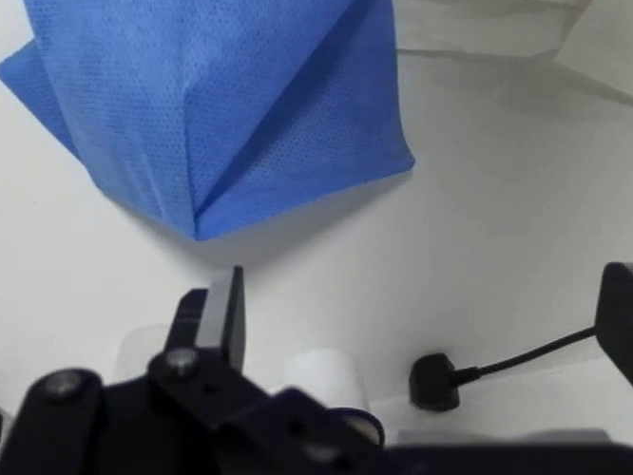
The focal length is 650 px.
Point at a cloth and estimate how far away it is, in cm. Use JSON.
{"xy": [229, 115], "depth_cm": 38.4}
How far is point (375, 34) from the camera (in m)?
0.44
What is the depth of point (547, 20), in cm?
45.0
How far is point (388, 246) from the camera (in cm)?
54.6
